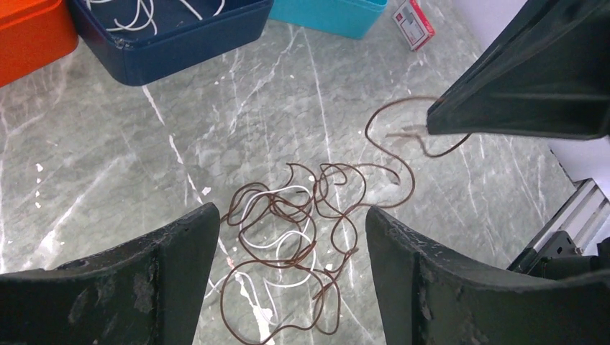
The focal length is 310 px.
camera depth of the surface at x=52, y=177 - 24.4cm.
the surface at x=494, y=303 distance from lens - 4.9cm.
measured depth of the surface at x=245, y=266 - 28.1cm.
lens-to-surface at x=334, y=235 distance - 32.8cm.
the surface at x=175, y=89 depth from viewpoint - 31.2cm.
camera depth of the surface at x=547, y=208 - 49.7cm.
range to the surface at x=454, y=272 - 7.1cm.
